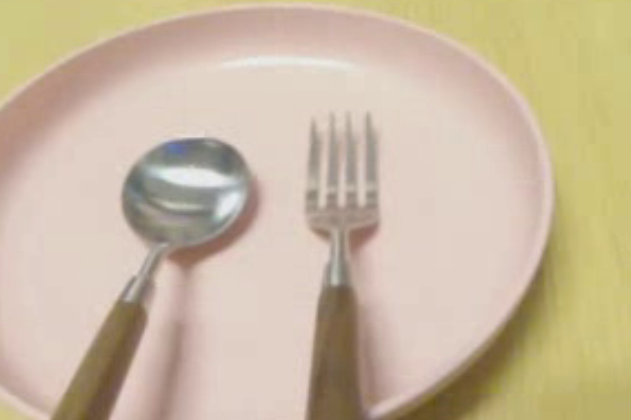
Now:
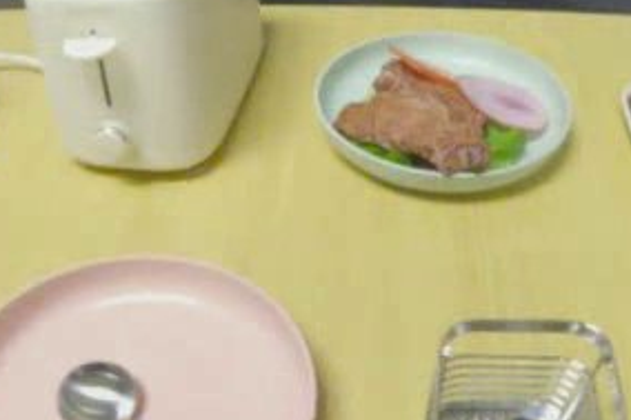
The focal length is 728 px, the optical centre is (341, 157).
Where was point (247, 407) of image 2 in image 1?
[436, 193]
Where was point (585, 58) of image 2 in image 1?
out of view
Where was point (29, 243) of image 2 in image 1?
[89, 35]
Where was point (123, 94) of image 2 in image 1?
out of view
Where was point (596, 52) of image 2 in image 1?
out of view
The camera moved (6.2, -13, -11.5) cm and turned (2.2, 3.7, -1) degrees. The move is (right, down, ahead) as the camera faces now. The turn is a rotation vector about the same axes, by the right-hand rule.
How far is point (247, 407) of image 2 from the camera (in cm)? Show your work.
Match in image 1: (436, 193)
Lens distortion: too large to triangulate
Depth ≈ 36.1 cm
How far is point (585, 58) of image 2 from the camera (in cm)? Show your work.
Match in image 1: out of view, so can't triangulate
Depth ≈ 65.3 cm
